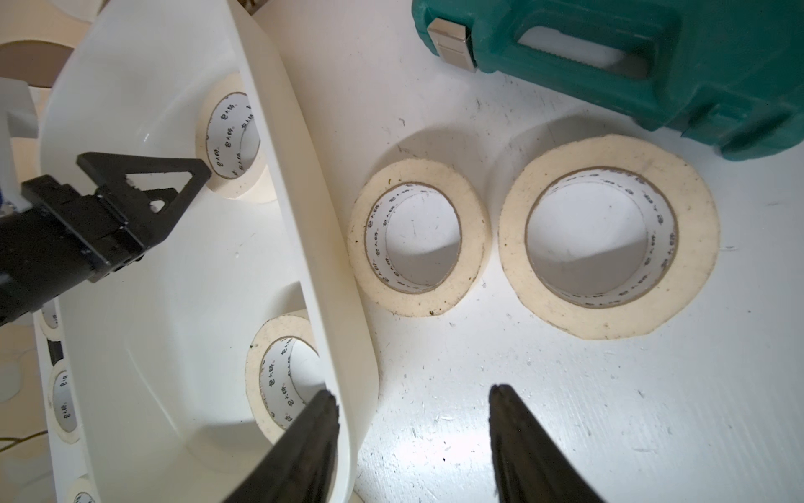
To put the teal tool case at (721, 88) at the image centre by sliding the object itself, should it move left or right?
left
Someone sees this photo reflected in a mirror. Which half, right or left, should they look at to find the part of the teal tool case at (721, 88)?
left
